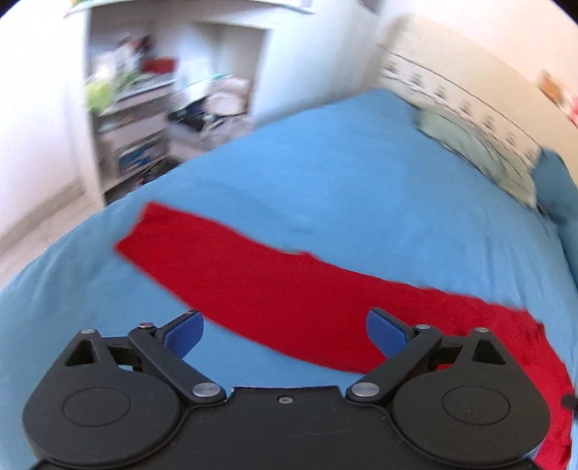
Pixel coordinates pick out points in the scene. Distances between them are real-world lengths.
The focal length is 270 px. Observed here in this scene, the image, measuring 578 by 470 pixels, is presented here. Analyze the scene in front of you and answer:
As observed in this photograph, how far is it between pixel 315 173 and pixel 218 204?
0.186 m

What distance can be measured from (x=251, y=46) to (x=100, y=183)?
643 millimetres

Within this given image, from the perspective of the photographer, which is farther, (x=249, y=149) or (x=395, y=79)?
(x=395, y=79)

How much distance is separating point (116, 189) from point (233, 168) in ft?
2.103

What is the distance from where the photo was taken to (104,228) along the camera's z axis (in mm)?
270

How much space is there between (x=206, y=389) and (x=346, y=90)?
148.9cm

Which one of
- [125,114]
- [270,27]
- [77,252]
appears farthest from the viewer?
[125,114]

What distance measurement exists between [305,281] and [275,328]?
0.219ft

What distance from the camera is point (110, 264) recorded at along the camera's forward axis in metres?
0.245

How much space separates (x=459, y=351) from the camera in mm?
79

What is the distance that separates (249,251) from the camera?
0.300m

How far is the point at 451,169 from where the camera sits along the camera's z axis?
687 millimetres

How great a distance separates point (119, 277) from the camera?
0.239 metres

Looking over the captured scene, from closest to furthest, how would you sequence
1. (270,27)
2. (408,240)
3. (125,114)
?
(408,240) < (270,27) < (125,114)

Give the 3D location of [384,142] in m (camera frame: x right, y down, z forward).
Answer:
(0.258, -0.287, 0.637)

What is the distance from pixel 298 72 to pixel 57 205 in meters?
0.946

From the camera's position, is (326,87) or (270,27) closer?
(270,27)

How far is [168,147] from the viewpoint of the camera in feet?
2.814

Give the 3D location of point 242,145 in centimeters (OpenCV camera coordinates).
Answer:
(-7.6, -17.9, 43.1)

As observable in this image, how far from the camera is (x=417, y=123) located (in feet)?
2.963

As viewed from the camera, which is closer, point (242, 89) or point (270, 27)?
point (270, 27)

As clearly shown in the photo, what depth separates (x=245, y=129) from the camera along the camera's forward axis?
2.442 ft

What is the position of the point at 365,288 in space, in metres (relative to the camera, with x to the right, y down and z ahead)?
(0.093, 0.044, 0.312)
